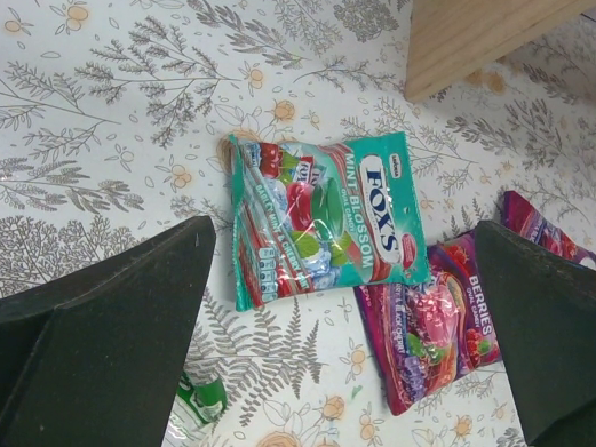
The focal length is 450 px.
1. Compute the lateral displacement of the bag at (326, 215) from the center of the fingertips. In millimeters, please. A rough figure will do.
15 millimeters to the left
2. What distance along the pointing axis separates the jaws from the bag at (326, 215)?
[A] 86 millimeters
[B] 169 millimeters
[C] 121 millimeters
[D] 237 millimeters
[C]
